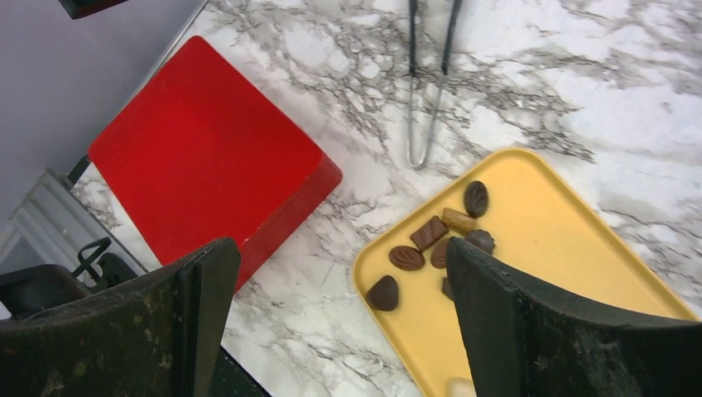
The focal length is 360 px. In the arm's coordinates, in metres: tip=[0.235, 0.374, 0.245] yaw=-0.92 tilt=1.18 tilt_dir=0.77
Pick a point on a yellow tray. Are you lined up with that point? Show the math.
Yellow tray: pixel (556, 241)
Where the gripper would land if it went straight down: (409, 283)
Gap right in the image ≈ 0.138 m
Gap up in the image ≈ 0.034 m
Image right, in the arm's axes = (cos(yaw), sin(yaw)) = (cos(-0.92), sin(-0.92)) = (0.606, -0.796)
Image up, in the arm's axes = (-sin(yaw), cos(yaw)) = (0.796, 0.606)
Move = gap right * image right + gap up * image up = 0.138 * (0.606, -0.796) + 0.034 * (0.796, 0.606) = (0.111, -0.089) m
Target = tip + move = (0.235, 0.374) + (0.111, -0.089) = (0.346, 0.285) m
Distance to move = sqrt(0.111^2 + (-0.089)^2) = 0.142 m
Lined up (within 0.02 m)? 0.142 >= 0.02, so no
